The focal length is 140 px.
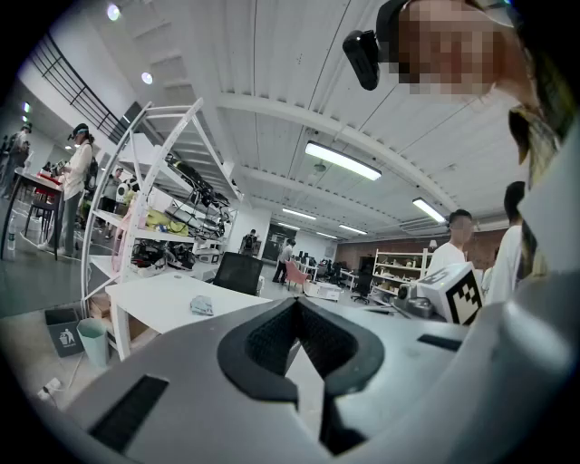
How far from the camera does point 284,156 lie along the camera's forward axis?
2525mm

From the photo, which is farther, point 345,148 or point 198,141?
point 345,148

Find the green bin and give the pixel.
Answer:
(93, 341)

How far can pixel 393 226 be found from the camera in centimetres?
388.1

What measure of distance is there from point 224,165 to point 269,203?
8.056 ft

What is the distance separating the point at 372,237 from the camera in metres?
4.99

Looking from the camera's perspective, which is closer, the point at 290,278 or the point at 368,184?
the point at 368,184

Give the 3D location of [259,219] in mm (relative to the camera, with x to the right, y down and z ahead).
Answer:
(-1300, -412, 5219)

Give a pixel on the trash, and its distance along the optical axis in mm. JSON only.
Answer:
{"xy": [201, 306], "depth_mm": 554}

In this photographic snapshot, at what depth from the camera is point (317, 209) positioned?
4.84 meters

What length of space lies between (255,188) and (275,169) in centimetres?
160.7

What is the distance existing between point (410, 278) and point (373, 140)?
3844mm

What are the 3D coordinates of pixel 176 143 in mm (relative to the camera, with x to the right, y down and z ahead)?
(-1169, -870, 982)

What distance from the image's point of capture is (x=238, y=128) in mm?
1956

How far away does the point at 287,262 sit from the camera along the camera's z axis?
4129 mm

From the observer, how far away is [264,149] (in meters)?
2.43

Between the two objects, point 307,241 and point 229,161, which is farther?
point 307,241

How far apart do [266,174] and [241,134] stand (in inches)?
48.65

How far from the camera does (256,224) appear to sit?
517.7cm
